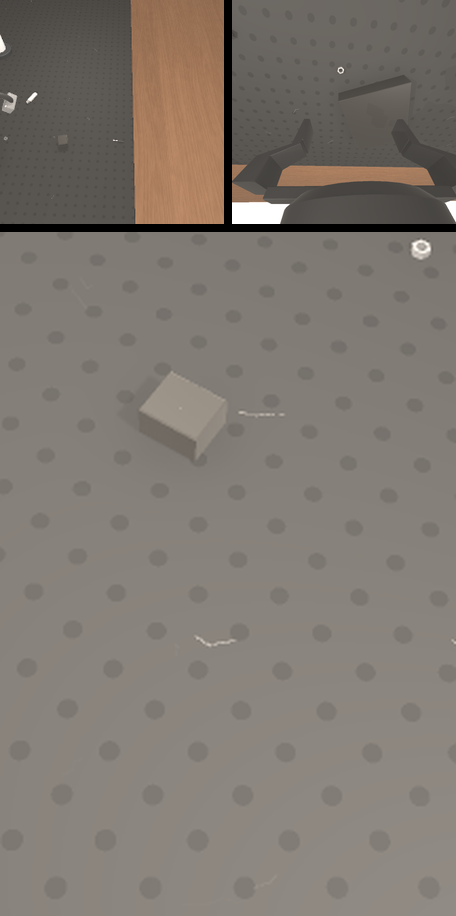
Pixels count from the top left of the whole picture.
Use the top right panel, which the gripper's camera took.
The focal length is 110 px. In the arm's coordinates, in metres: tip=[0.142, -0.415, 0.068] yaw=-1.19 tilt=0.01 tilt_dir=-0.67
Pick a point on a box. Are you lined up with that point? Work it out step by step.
Box: at (376, 110)
Spot straight below the gripper: (347, 76)
Error right in the image ≈ 0.054 m
Error up in the image ≈ -0.052 m
Image right, in the arm's axes = (cos(yaw), sin(yaw)) = (cos(-1.19), sin(-1.19)) = (0.372, -0.928)
Image up, in the arm's axes = (-sin(yaw), cos(yaw)) = (0.928, 0.372)
Move = error right · image right + error up · image up = 0.054 · (0.372, -0.928) + (-0.052) · (0.928, 0.372) = (-0.028, -0.069) m
Target = tip + move = (0.142, -0.415) + (-0.028, -0.069) = (0.114, -0.484) m
Length of the move = √((-0.028)² + (-0.069)²) = 0.074 m
Lined up (within 0.02 m)? 0.074 ≥ 0.02, so no
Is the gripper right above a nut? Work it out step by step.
Nut: at (341, 68)
Spot straight below the gripper: (347, 76)
Error right in the image ≈ -0.010 m
Error up in the image ≈ 0.017 m
Image right, in the arm's axes = (cos(yaw), sin(yaw)) = (cos(-1.19), sin(-1.19)) = (0.372, -0.928)
Image up, in the arm's axes = (-sin(yaw), cos(yaw)) = (0.928, 0.372)
Move = error right · image right + error up · image up = -0.010 · (0.372, -0.928) + 0.017 · (0.928, 0.372) = (0.012, 0.016) m
Target = tip + move = (0.142, -0.415) + (0.012, 0.016) = (0.154, -0.399) m
Length of the move = √(0.012² + 0.016²) = 0.02000 m
Lined up (within 0.02 m)? 0.02000 ≥ 0.02, so no
